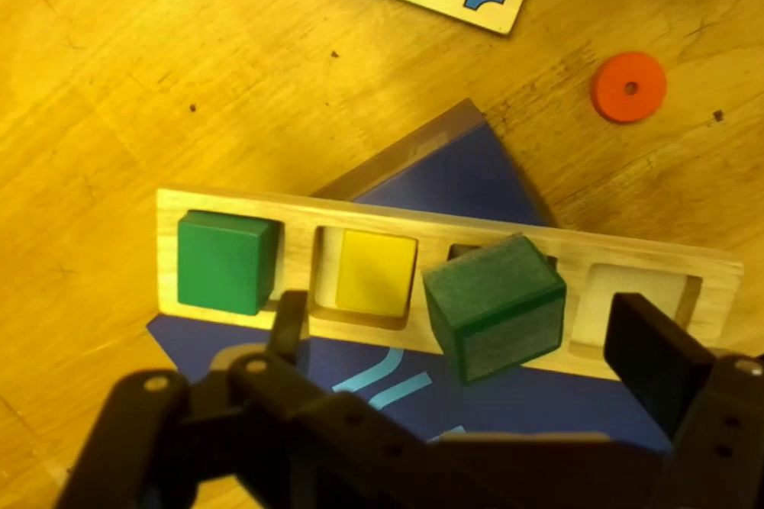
Tell me if the bright green cube at pixel [217, 264] is wider than 50 millimetres. Write 1 for yes and 0 for no.
=> 0
Which has the larger depth value, the brown wooden table at pixel [94, 134] or the orange disc at pixel [617, 104]?
=> The brown wooden table.
Is it the dark green cube at pixel [495, 302] or the dark blue cardboard box at pixel [545, 402] that's closer to the camera?
=> The dark green cube.
